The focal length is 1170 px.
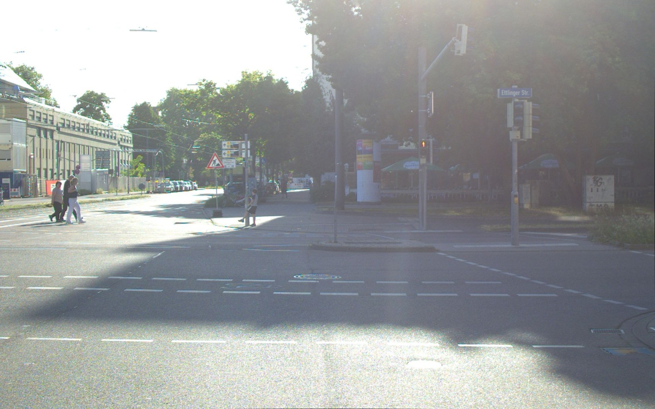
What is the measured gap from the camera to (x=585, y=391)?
910cm

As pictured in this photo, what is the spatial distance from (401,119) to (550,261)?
78.7 ft

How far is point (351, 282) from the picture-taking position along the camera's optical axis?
60.0 ft

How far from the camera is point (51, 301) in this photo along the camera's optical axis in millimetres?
14938

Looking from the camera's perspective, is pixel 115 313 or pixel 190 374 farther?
pixel 115 313

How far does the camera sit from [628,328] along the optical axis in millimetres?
13024

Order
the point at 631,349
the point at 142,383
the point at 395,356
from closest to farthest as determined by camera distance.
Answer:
1. the point at 142,383
2. the point at 395,356
3. the point at 631,349

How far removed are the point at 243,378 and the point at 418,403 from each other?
1710 mm

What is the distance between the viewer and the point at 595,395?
8.91 meters

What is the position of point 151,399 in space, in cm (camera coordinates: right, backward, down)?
(-126, -850, 144)

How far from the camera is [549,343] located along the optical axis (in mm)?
11871

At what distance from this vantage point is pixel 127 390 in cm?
882

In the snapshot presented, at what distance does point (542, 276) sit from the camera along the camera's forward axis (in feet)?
63.4

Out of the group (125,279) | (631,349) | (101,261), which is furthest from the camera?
(101,261)

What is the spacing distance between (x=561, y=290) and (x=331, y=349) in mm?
6862

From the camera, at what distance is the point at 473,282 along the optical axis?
1835 centimetres

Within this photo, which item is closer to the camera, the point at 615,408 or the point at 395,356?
the point at 615,408

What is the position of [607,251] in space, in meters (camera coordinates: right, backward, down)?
(5.77, -23.94, 1.03)

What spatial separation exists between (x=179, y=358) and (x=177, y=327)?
2.29 meters

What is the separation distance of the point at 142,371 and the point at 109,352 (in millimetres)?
1129

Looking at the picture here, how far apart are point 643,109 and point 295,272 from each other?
26987 mm

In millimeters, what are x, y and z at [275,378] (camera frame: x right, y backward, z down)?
(-406, -9486, 1437)
